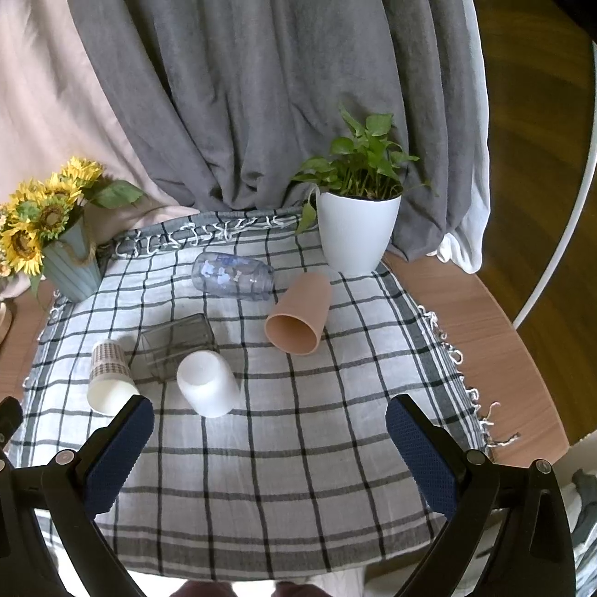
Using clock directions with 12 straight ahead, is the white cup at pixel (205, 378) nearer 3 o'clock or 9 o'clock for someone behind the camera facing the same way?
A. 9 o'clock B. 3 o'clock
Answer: A
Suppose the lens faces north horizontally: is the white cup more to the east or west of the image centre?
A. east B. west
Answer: B
